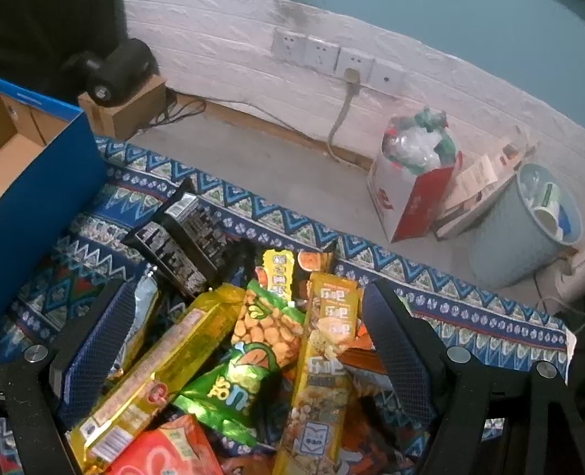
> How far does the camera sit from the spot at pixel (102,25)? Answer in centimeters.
72.7 cm
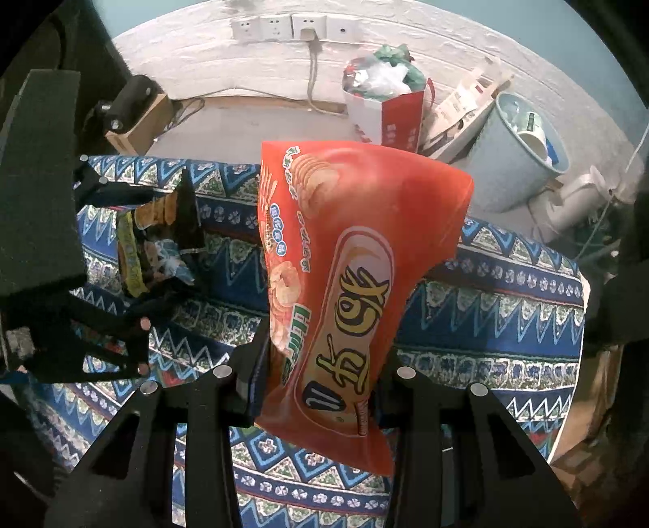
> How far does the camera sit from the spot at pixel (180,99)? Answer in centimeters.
70.6 cm
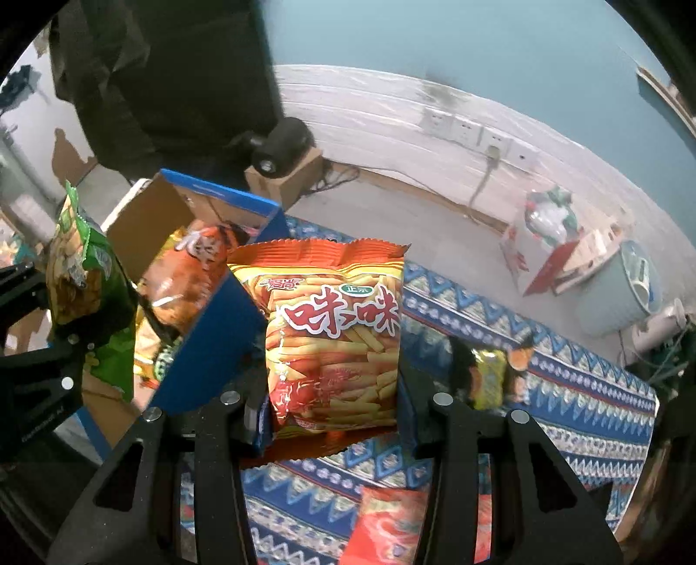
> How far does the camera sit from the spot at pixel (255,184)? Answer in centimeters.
85.1 cm
